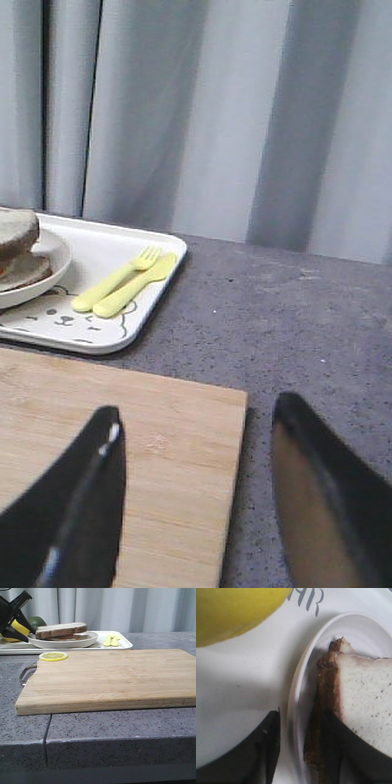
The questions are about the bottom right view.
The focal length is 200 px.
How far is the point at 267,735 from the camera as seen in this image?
8.9 cm

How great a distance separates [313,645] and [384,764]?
0.100 meters

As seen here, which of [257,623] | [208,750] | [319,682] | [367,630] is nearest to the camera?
[257,623]

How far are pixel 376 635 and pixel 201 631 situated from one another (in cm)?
19.6

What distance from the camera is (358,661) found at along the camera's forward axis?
144mm

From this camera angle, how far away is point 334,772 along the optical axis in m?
0.091

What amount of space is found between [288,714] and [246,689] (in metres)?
0.034

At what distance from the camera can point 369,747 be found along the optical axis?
78 mm

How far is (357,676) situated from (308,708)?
49 millimetres

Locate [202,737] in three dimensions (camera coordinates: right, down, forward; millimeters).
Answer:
(-52, 29, 119)

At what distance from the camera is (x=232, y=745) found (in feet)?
0.428

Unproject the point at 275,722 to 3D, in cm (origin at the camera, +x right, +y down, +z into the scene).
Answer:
(-1.0, 1.9, 10.8)

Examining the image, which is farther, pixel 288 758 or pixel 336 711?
pixel 288 758

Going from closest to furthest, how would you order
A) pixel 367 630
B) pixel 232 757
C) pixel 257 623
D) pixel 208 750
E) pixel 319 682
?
pixel 232 757 → pixel 257 623 → pixel 208 750 → pixel 319 682 → pixel 367 630

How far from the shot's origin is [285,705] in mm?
159

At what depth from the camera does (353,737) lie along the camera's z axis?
0.086 metres

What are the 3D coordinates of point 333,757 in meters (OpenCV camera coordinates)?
(0.018, 0.032, 0.091)

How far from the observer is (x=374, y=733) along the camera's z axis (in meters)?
0.150

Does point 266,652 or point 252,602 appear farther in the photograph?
point 266,652

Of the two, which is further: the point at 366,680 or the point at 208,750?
the point at 366,680

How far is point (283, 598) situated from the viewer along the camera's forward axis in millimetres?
100

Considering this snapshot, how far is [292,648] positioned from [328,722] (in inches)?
3.24
